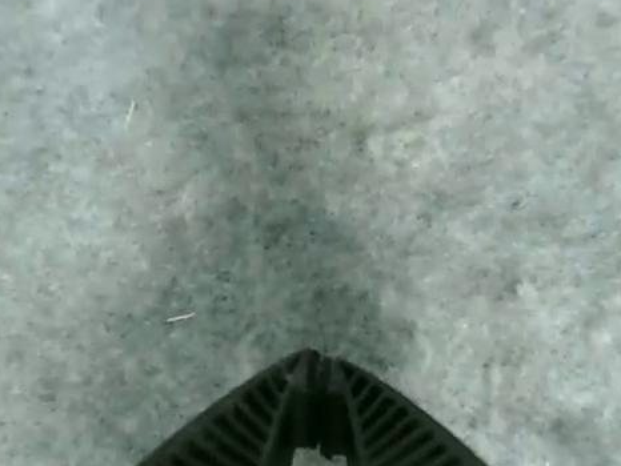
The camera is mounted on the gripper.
Which is nearer to us in this shot, point 272,458 or point 351,81?
Answer:
Point 272,458.
From where this photo was taken, how far away is point 491,45 in cm?
Answer:
15.3 cm.
Depth of point 83,104 from the viewer in cm?
Answer:
17.3 cm.
